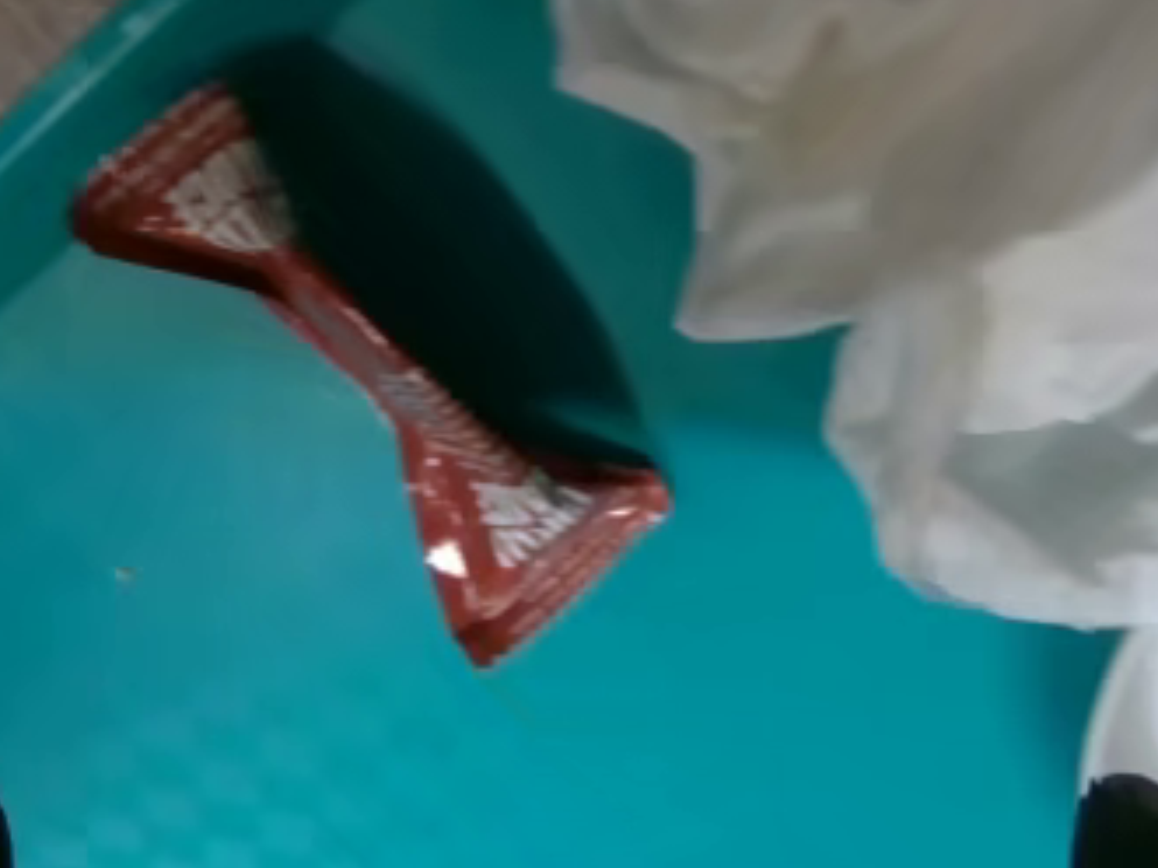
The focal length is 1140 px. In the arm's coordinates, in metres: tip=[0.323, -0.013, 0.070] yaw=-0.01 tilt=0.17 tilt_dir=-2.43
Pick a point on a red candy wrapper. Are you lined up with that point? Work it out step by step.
Red candy wrapper: at (530, 523)
Where the gripper would land: (604, 368)
Error right in the image ≈ -0.008 m
Error up in the image ≈ -0.014 m
Image right, in the arm's axes = (cos(yaw), sin(yaw)) = (cos(-0.01), sin(-0.01)) = (1.000, -0.010)
Image up, in the arm's axes = (-sin(yaw), cos(yaw)) = (0.010, 1.000)
Move = error right × image right + error up × image up = -0.008 × (1.000, -0.010) + (-0.014) × (0.010, 1.000) = (-0.008, -0.014) m
New position = tip + move = (0.323, -0.013) + (-0.008, -0.014) = (0.315, -0.027) m
Distance to move = √((-0.008)² + (-0.014)²) = 0.016 m
Lined up (within 0.02 m)? 0.016 < 0.02, so yes
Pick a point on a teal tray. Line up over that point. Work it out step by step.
Teal tray: at (701, 831)
Where the gripper would land: (604, 368)
Error right in the image ≈ 0.022 m
Error up in the image ≈ -0.097 m
Image right, in the arm's axes = (cos(yaw), sin(yaw)) = (cos(-0.01), sin(-0.01)) = (1.000, -0.010)
Image up, in the arm's axes = (-sin(yaw), cos(yaw)) = (0.010, 1.000)
Move = error right × image right + error up × image up = 0.022 × (1.000, -0.010) + (-0.097) × (0.010, 1.000) = (0.021, -0.097) m
New position = tip + move = (0.323, -0.013) + (0.021, -0.097) = (0.344, -0.110) m
Distance to move = √(0.021² + (-0.097)²) = 0.099 m
Lined up before the move (within 0.02 m)? 0.099 ≥ 0.02, so no
